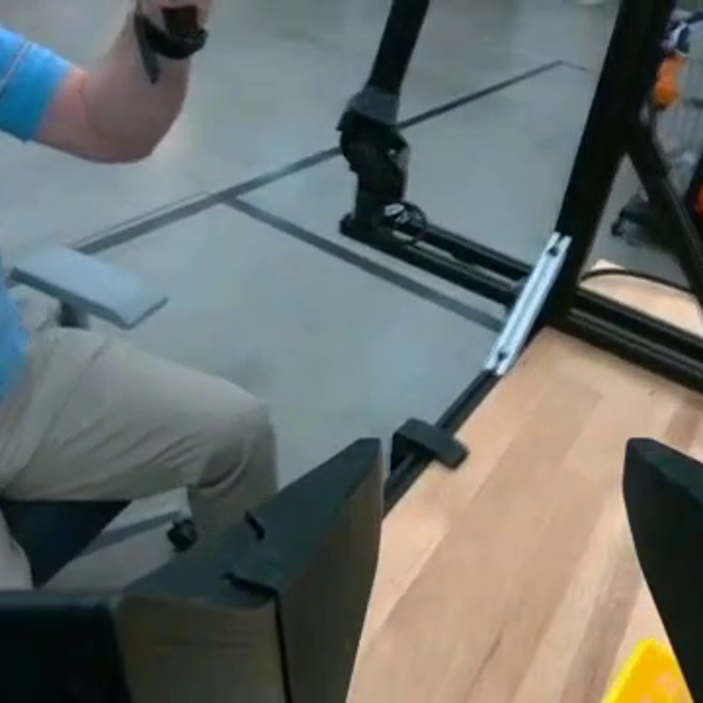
The distance from the camera to the basket seen at (653, 676) comes out to 362 millimetres.
Lining the jaws up with the basket seen at (653, 676) requires a translation of 112 millimetres right and 246 millimetres down.
